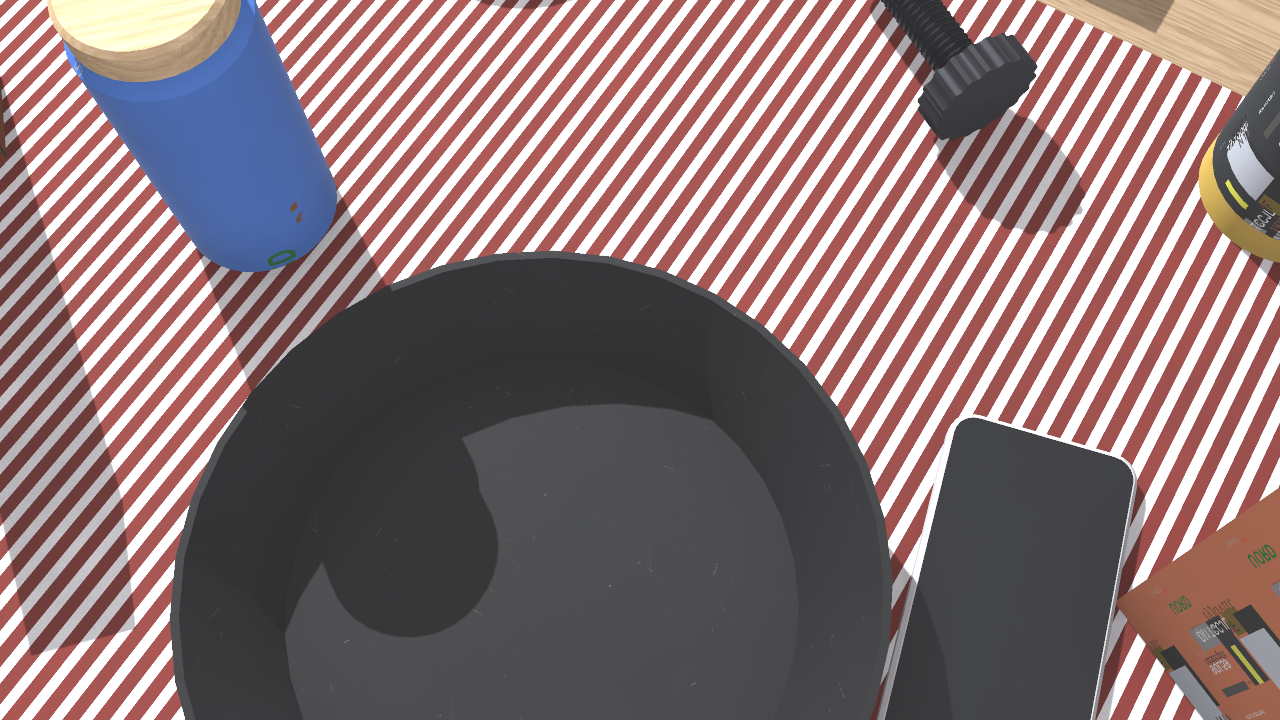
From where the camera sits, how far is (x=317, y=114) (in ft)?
1.826

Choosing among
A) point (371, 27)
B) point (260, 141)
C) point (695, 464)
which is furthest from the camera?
point (371, 27)

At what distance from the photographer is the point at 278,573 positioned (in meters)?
0.467

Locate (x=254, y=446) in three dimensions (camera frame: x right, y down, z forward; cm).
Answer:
(-13.7, 3.1, 45.8)

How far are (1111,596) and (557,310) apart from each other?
0.227m

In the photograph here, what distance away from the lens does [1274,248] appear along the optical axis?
51.5 centimetres

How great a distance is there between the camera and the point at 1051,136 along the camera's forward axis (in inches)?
21.54

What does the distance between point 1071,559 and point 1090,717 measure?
0.182 feet

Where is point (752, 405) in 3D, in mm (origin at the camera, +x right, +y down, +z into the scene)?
(42, 17, 478)

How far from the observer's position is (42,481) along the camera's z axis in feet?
1.613

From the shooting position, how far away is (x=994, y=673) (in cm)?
45.0

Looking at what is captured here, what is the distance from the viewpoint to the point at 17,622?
0.470 metres

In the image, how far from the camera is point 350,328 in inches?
18.54

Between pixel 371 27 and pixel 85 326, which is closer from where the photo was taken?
pixel 85 326

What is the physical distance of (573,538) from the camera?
476 millimetres

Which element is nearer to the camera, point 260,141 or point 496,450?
point 260,141

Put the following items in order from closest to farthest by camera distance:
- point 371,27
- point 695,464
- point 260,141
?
point 260,141, point 695,464, point 371,27

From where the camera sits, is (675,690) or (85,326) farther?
(85,326)

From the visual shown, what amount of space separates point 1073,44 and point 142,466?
42.7 cm

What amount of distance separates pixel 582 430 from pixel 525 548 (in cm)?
5.0

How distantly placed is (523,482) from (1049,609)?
0.644 feet

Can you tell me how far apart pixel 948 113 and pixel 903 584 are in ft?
0.622

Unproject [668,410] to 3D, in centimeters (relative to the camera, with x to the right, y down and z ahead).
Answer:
(1.1, 1.9, 49.6)
